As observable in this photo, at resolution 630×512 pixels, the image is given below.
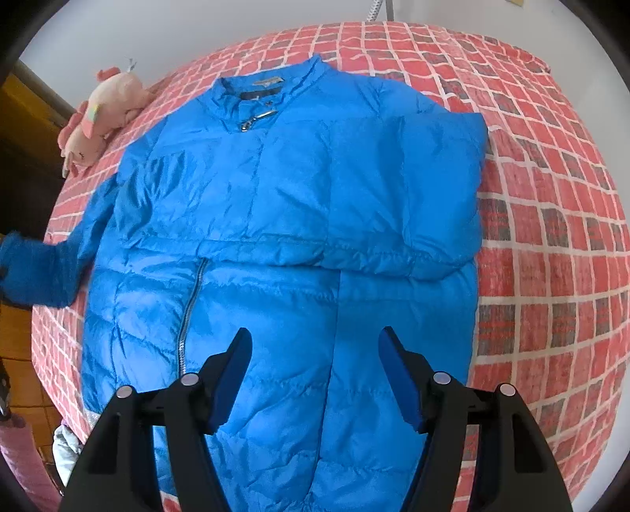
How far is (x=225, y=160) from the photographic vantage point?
223mm

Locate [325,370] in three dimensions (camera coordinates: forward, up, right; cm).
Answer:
(15.7, -7.1, 0.7)

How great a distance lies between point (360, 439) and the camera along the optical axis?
137 mm

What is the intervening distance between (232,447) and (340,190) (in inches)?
9.42

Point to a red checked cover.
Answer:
(551,221)

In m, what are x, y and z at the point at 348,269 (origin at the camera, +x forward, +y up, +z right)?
(0.174, -0.002, 0.024)

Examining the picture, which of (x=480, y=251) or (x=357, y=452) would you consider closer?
(x=357, y=452)

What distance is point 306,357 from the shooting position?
161 millimetres

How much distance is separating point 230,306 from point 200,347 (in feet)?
0.150

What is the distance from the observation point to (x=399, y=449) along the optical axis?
0.129 meters

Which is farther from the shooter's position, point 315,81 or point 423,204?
point 315,81

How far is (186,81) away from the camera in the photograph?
0.370 meters

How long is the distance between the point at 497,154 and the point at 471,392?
25.5cm

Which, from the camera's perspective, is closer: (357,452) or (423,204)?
(357,452)

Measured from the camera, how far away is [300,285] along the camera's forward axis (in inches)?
6.92

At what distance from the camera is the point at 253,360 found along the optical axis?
166mm

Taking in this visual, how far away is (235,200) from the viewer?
20.5 centimetres

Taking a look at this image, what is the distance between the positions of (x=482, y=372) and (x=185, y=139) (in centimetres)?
42.3
